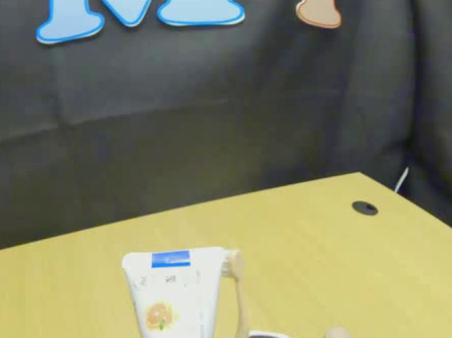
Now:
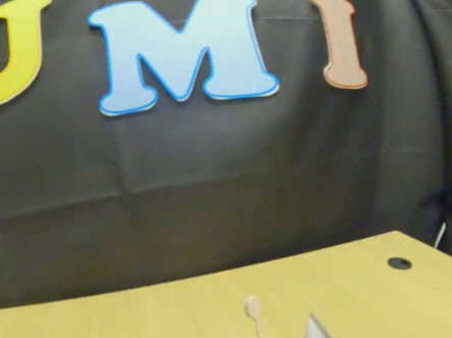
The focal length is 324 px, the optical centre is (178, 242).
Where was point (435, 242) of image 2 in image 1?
[396, 186]
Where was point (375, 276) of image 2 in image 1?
[341, 221]
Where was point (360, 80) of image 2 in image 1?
[334, 20]
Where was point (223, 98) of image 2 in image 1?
[179, 24]
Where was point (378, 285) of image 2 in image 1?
[345, 232]
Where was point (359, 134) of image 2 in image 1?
[327, 73]
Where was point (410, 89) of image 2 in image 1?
[386, 35]
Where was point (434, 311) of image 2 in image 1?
[405, 265]
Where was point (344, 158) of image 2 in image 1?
[309, 95]
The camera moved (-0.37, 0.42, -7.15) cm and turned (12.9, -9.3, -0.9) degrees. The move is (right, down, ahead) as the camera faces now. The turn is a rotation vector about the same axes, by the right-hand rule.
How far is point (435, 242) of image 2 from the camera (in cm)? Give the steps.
Match in image 1: (396, 186)
Lens distortion: too large to triangulate
Depth ≈ 87.0 cm
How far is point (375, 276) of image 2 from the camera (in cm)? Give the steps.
Match in image 1: (341, 221)
Lens distortion: too large to triangulate
Depth ≈ 59.4 cm
